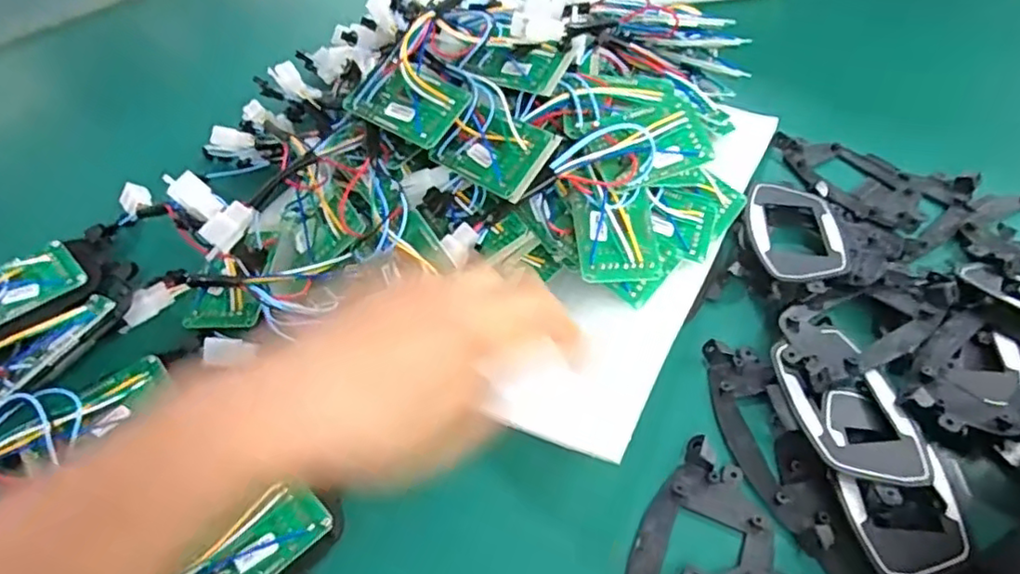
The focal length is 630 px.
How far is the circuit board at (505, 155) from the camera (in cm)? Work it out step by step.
Edge pixels: (452, 126), (532, 183)
Actual span ≈ 6.2 cm
Span in pixels = sqrt((532 - 452)^2 + (183 - 126)^2) = 98 px
Distance from the camera = focal length * actual span / span in pixels = 630 * 6.2 / 98 = 39.9 cm
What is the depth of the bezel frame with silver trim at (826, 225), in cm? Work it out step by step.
Edge pixels: (746, 234), (842, 234)
Actual span ≈ 6.6 cm
Span in pixels = 842 - 746 = 96 px
Distance from the camera = focal length * actual span / span in pixels = 630 * 6.6 / 96 = 43.3 cm
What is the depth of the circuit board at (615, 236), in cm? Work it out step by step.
Edge pixels: (635, 189), (635, 282)
Actual span ≈ 5.7 cm
Span in pixels = 282 - 189 = 93 px
Distance from the camera = focal length * actual span / span in pixels = 630 * 5.7 / 93 = 38.6 cm
